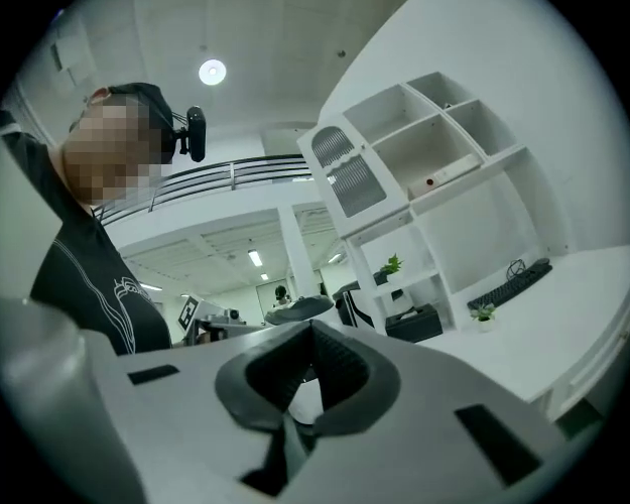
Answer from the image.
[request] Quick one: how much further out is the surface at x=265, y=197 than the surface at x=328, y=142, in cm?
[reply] 132.0 centimeters.
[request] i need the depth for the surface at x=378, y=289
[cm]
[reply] 55.3 centimeters.
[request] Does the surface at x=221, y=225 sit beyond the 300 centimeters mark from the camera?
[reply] No.
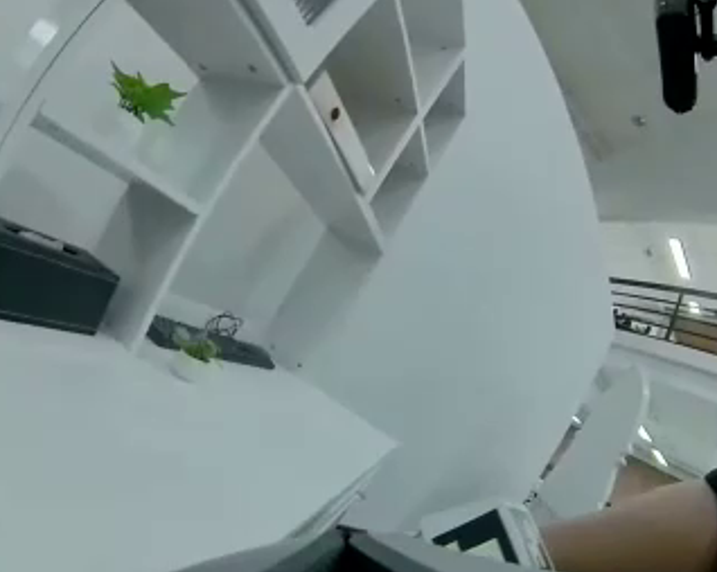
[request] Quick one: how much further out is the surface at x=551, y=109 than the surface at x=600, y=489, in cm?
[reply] 50.2 centimeters.
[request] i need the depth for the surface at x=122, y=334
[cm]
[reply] 44.6 centimeters.
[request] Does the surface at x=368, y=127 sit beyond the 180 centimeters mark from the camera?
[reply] No.
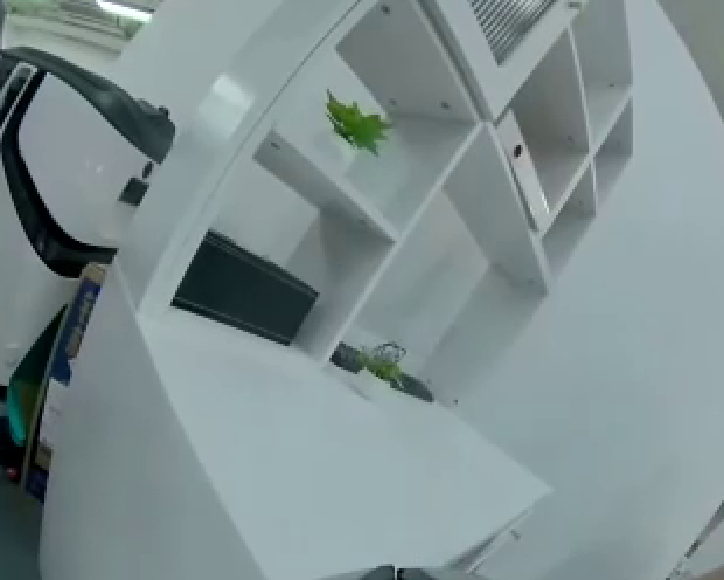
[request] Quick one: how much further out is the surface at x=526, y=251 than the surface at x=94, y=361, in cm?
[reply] 50.0 centimeters.
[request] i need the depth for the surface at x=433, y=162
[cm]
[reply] 58.2 centimeters.
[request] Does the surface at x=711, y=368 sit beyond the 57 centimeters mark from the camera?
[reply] Yes.
